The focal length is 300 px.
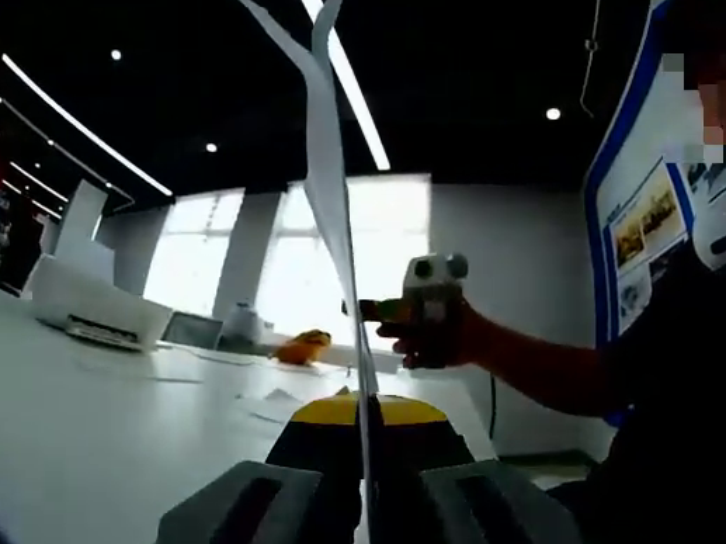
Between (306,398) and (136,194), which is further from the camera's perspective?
(136,194)

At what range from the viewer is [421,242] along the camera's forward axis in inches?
106.24

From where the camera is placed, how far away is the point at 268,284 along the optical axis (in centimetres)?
304.1

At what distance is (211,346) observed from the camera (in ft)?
5.25

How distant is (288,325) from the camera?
2820 mm

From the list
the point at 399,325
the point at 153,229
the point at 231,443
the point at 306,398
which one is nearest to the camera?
the point at 231,443

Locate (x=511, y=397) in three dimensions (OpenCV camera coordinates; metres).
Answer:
(1.195, 1.022, 2.022)

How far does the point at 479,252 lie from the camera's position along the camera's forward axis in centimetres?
250.1

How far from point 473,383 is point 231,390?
2.08 metres

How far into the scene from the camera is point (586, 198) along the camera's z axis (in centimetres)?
221.6

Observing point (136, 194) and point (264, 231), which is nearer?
point (264, 231)

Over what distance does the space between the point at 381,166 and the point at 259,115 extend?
1.39 metres

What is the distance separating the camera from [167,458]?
18.3 centimetres

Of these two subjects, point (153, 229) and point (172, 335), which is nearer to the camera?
point (172, 335)

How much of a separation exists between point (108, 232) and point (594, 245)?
26.104ft

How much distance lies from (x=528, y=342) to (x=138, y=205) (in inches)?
246.81

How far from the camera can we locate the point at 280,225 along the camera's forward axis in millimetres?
3264

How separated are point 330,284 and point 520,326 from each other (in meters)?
1.77

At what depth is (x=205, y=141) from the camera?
9.866 feet

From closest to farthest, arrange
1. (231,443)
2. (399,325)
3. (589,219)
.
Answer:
(231,443) → (399,325) → (589,219)

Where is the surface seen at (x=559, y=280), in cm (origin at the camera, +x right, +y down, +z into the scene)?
(171.5, 9.7, 217.6)

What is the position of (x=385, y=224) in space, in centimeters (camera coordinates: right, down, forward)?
(22.2, -46.7, 287.8)

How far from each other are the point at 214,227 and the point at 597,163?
443.6cm
